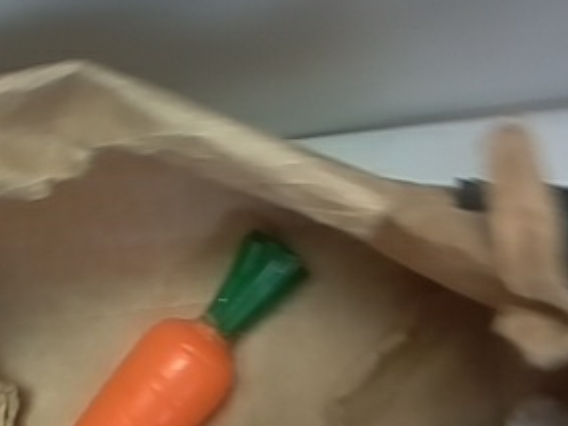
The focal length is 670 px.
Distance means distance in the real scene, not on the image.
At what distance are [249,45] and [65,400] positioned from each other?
0.117 m

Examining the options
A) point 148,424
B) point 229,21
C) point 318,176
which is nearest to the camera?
point 318,176

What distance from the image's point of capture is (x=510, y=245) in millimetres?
98

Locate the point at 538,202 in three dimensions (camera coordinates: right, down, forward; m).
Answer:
(0.033, -0.001, 0.097)

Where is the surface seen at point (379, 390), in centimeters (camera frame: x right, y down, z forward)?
(2.7, 5.0, 19.2)

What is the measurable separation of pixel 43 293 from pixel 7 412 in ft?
0.128

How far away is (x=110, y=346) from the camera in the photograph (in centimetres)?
19.8

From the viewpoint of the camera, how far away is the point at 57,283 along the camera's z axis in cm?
19.8

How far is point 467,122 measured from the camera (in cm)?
21.7

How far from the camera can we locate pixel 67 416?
194mm

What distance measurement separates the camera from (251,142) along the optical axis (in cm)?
11.1

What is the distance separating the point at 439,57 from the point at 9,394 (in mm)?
152

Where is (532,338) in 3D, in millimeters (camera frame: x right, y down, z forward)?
(35, 17, 99)

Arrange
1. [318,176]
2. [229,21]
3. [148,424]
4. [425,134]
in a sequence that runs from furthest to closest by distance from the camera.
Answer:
[425,134] > [148,424] > [229,21] > [318,176]

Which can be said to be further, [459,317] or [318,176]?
[459,317]

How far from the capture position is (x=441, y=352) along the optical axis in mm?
201

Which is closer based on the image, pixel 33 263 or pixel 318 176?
pixel 318 176

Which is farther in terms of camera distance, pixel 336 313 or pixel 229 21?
pixel 336 313

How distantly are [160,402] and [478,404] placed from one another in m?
0.091

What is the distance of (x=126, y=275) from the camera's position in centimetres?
19.9

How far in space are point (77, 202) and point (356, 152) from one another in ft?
0.279

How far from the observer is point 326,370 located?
0.206 meters

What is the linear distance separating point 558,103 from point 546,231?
0.135m
